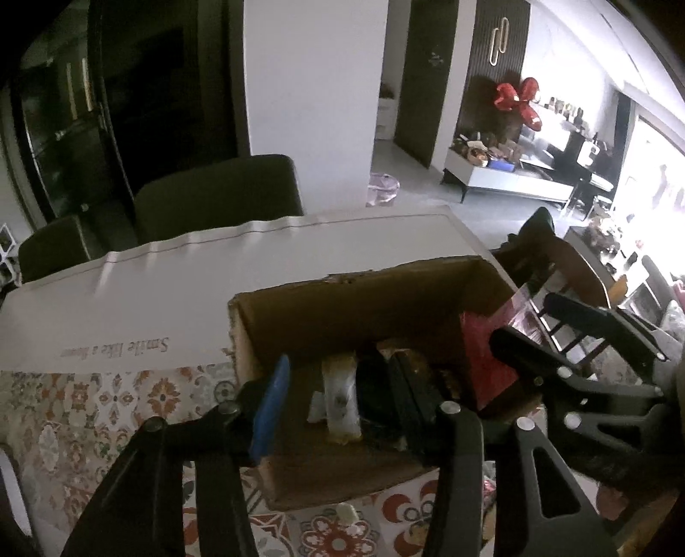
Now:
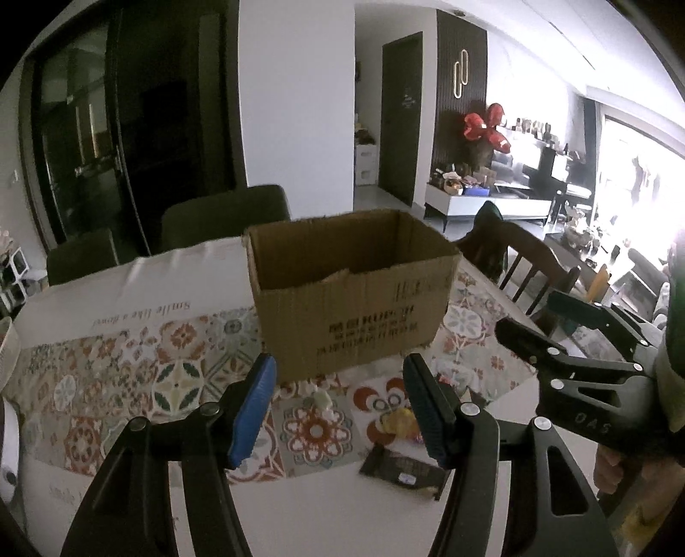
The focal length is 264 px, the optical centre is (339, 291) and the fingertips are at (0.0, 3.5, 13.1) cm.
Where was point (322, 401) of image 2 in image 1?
[347, 515]
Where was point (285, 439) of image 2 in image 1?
[304, 552]
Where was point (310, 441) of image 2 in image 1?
[332, 553]
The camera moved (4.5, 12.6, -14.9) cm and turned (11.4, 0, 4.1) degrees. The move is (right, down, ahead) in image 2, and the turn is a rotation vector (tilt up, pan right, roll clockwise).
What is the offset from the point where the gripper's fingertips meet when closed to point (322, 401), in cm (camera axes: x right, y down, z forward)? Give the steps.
Same point in image 1: (347, 515)
Lens distortion: too large to triangulate
Depth ≈ 28.8 cm
Right of the camera ≈ -1.9 cm
Down from the camera ≈ 12.8 cm
Offset = (right, down, depth) - fingertips = (-1.9, 12.8, 28.8) - (0.0, 3.5, 13.1) = (-1.9, 9.3, 15.7) cm
Between the fingers? no
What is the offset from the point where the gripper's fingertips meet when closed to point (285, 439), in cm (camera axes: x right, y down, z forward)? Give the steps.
Same point in image 1: (304, 552)
Lens distortion: too large to triangulate
Depth ≈ 25.8 cm
Right of the camera ≈ -6.0 cm
Down from the camera ≈ 16.6 cm
Offset = (right, down, depth) - fingertips = (-6.0, 16.6, 25.8) - (0.0, 3.5, 13.1) = (-6.0, 13.1, 12.7) cm
Between the fingers? no
